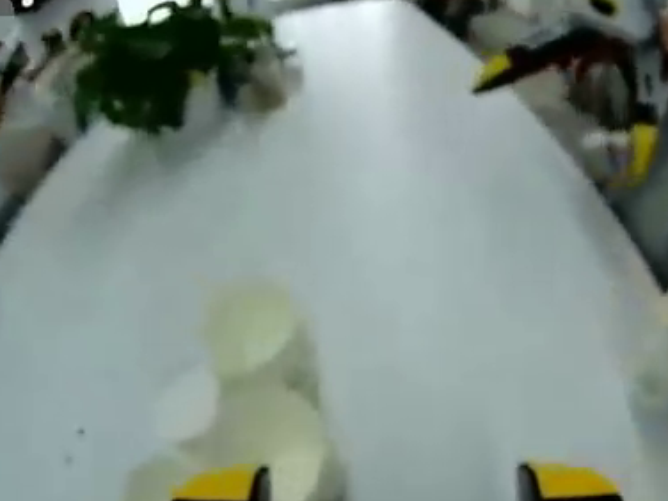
Say the depth of the surface at (537, 135). Tell me briefly.
Answer:
460 mm or so.
Next: the surface at (228, 457) or the surface at (118, 182), which is closer to the camera? Tell me briefly.
Answer:
The surface at (228, 457).
whats closer to the camera the surface at (265, 407) or the surface at (626, 329)
Tell me briefly.
Answer:
The surface at (265, 407) is in front.
Which has the larger distance to the camera, the surface at (530, 317) or the surface at (333, 89)? Tell me briefly.
Answer:
The surface at (333, 89) sits farther back.
What's the as-the-crow-flies distance from the surface at (118, 182) to the surface at (537, 135)? Tell me briefly.
Answer:
Estimated: 727 mm.
Q: distance between the surface at (333, 89) and the surface at (530, 317)? Tell me briefly.
Answer:
Estimated: 564 mm.
